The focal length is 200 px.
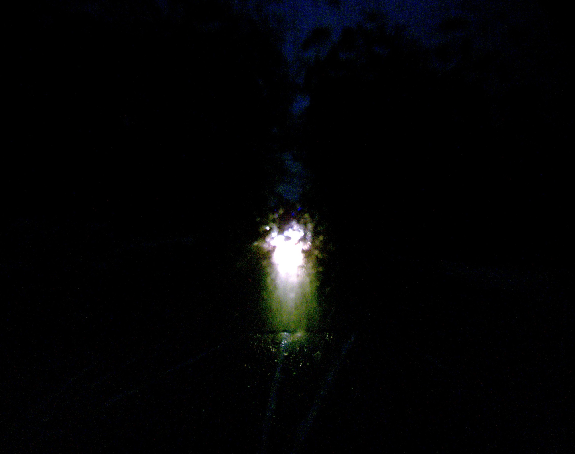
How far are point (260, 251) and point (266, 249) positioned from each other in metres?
2.06

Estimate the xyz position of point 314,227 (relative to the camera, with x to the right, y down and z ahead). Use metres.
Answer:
(9.13, -0.67, 71.56)

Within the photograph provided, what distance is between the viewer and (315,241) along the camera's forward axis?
23629mm

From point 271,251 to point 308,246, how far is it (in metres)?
4.76

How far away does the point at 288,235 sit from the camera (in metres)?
19.2

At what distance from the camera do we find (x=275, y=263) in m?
9.67

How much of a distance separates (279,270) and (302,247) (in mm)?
9646

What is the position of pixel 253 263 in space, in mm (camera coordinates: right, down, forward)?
(-1727, 1699, 9926)

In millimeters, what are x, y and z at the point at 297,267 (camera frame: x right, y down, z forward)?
(383, 1666, 8807)

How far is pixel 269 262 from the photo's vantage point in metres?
10.2

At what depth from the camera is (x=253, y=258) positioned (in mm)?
10995

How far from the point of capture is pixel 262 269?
27.6ft

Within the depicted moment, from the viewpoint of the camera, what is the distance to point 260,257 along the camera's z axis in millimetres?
11813

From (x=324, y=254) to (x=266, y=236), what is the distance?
1562 cm

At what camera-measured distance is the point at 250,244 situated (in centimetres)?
1343

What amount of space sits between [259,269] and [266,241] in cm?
1717

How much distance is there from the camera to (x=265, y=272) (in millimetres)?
7916
